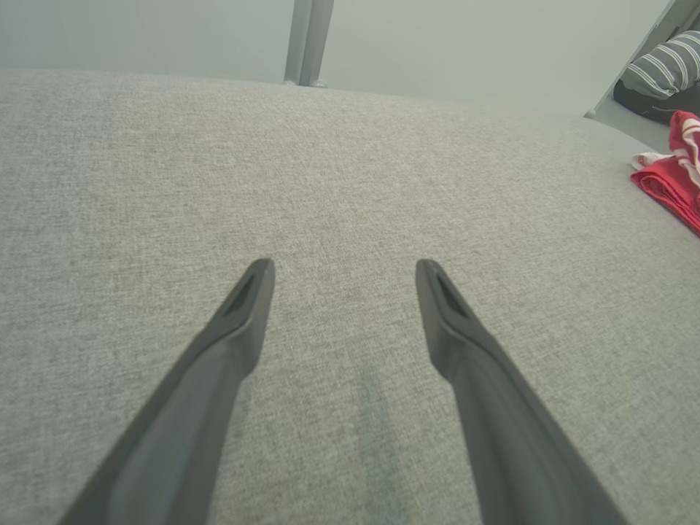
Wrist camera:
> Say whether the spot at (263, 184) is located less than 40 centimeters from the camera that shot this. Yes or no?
yes
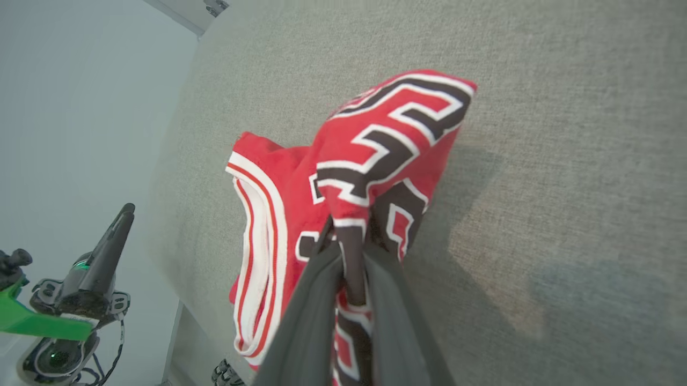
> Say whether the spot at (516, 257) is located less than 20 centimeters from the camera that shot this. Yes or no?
yes
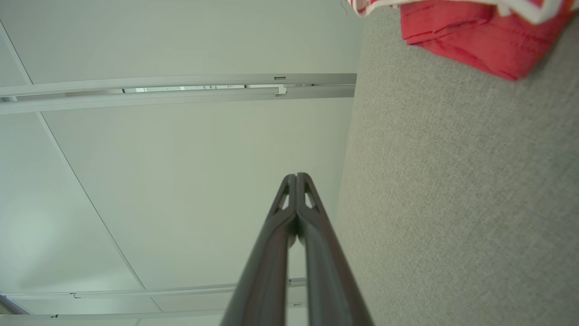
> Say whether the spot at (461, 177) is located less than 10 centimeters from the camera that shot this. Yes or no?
no
